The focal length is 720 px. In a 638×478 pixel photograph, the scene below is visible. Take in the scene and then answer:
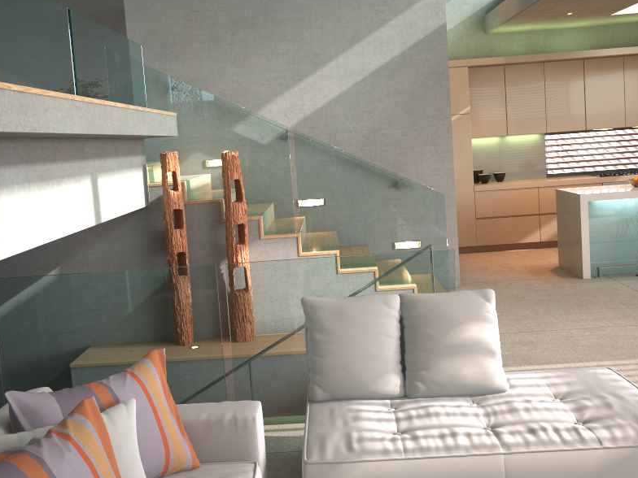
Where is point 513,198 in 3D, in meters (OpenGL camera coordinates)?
(2.59, 0.54, -9.59)

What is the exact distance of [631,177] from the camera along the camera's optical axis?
31.2 ft

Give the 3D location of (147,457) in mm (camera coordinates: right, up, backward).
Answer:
(-635, -808, -2694)

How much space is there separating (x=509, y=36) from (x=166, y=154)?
19.6 ft

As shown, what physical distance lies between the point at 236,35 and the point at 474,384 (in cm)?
505

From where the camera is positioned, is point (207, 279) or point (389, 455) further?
point (207, 279)

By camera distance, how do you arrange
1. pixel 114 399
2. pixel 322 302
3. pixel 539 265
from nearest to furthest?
pixel 114 399, pixel 322 302, pixel 539 265

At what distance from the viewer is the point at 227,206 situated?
599cm

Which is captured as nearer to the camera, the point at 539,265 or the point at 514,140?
the point at 539,265

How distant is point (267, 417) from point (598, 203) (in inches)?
195

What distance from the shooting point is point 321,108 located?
7.44m

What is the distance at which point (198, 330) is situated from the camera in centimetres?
423

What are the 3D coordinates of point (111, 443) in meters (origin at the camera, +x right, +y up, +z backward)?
(-0.70, -0.69, -2.47)

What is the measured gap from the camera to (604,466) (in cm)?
285

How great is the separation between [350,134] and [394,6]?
4.52 ft

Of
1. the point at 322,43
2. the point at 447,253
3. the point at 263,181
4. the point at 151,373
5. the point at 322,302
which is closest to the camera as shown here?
the point at 151,373

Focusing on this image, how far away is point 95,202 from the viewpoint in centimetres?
474

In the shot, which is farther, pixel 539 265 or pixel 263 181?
pixel 539 265

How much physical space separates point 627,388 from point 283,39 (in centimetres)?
513

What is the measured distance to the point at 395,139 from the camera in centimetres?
748

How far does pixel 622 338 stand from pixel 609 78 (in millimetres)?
5229

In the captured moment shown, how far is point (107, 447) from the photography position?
7.72 feet

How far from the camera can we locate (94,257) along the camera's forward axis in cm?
625
